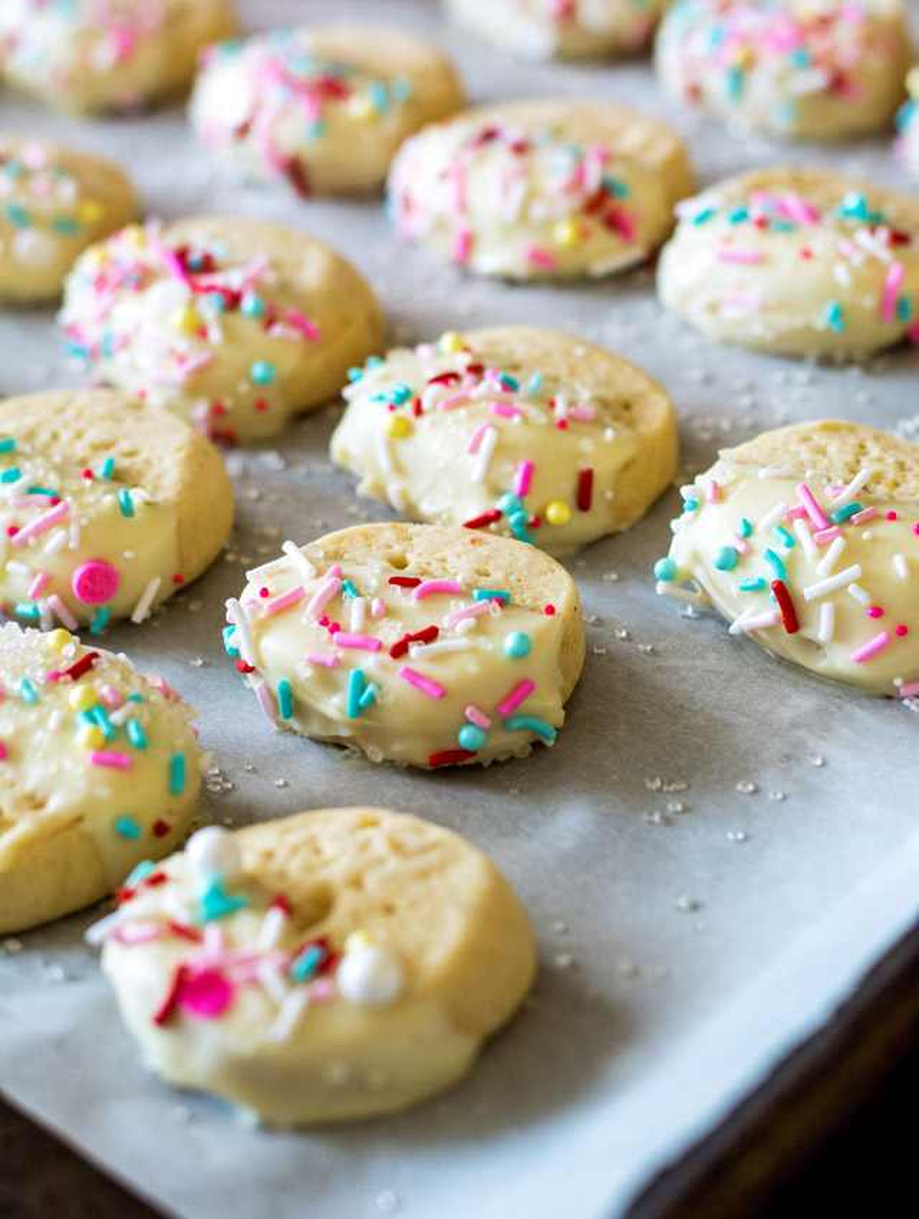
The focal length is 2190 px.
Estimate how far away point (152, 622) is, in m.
0.310
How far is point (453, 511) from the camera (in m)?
0.316
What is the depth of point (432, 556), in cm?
29.4
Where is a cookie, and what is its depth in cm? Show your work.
Location: (319, 964)
Endpoints: (112, 977), (530, 946)
Span in pixels = √((530 - 112)² + (977 - 946)²) = 419 px
Actual span ≈ 4.6 cm
Distance from the camera = focal length × actual span / span in pixels = 2190 × 4.6 / 419 = 24.0 cm
